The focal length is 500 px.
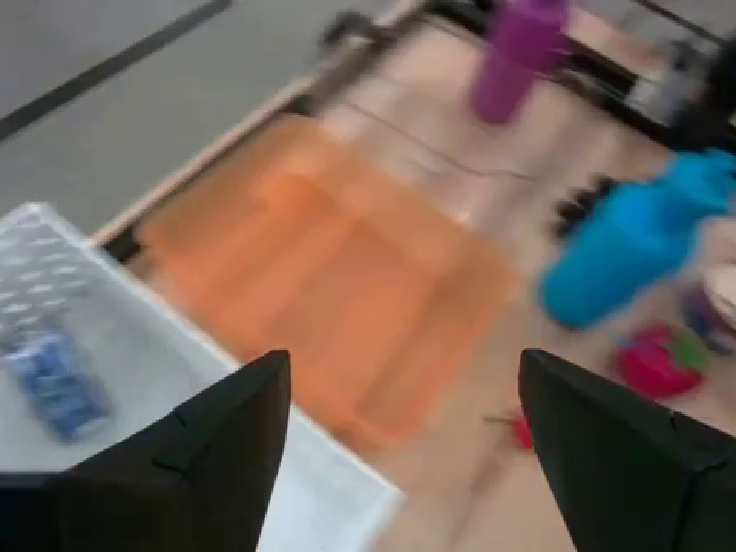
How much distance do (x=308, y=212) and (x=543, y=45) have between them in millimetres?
288

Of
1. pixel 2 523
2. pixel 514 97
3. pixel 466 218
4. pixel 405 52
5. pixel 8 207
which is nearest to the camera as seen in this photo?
pixel 2 523

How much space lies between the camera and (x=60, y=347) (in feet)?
0.99

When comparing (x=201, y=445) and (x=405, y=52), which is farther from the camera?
(x=405, y=52)

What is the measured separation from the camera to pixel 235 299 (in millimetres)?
428

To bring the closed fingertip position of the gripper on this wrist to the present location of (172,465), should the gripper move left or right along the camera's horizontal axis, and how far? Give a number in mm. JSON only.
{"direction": "left", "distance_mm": 32}

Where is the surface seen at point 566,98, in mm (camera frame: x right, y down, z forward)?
(253, -225, 633)

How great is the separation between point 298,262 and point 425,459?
7.93 inches

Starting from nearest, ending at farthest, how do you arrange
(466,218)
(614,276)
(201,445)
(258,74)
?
(201,445) < (614,276) < (466,218) < (258,74)

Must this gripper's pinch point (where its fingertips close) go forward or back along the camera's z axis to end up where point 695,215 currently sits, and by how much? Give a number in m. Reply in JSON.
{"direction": "forward", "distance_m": 0.223}

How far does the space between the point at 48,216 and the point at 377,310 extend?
26.0 centimetres

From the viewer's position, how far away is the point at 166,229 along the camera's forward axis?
0.41 m

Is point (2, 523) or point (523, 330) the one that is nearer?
point (2, 523)

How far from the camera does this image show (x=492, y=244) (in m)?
0.50

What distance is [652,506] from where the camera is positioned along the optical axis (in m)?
0.07

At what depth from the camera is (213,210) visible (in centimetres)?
45.4

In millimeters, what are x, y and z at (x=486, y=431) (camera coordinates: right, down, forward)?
(98, 128, 408)

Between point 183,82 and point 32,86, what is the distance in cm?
48.0

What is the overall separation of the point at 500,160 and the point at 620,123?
190 mm

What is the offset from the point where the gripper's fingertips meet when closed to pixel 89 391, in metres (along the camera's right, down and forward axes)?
(-0.182, 0.052, 0.194)

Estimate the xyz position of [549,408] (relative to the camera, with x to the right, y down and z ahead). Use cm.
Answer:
(3.4, 2.5, 9.3)

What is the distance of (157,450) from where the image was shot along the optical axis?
0.203ft

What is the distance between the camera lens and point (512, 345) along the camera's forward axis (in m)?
0.45

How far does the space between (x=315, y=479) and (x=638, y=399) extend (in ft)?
1.04

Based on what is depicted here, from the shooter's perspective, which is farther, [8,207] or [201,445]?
[8,207]

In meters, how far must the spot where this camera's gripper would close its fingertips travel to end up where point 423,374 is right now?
0.32

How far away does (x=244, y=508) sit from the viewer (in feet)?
0.25
